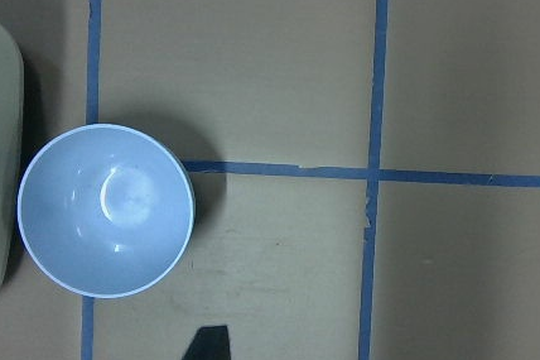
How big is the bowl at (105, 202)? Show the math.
Actual size ≈ 13.5 cm
Opposite edges: (43, 148), (167, 272)
Size in the image = √((167 − 43)² + (272 − 148)²) = 175 px
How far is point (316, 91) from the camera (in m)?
0.50
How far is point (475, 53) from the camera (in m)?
0.50
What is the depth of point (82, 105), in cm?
50.0
